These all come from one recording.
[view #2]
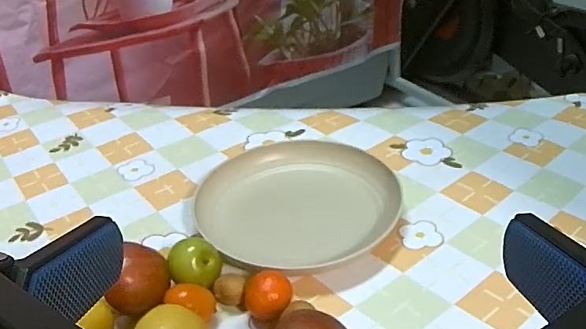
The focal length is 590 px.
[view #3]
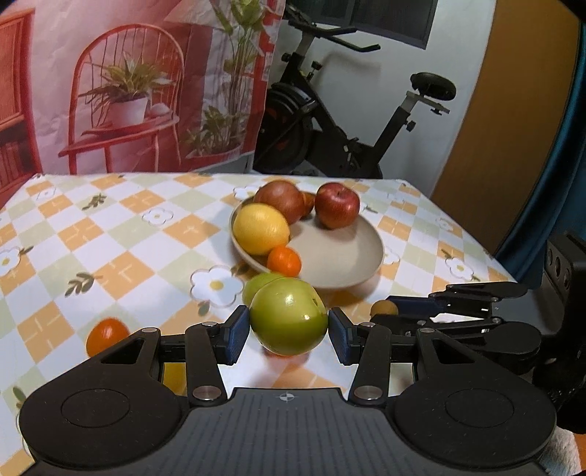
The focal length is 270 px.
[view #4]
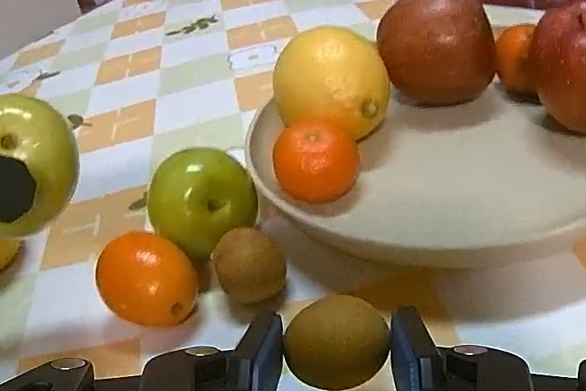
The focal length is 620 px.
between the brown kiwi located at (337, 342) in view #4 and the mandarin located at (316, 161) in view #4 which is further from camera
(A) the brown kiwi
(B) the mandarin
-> B
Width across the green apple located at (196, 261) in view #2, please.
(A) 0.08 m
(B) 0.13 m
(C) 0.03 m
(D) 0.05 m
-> D
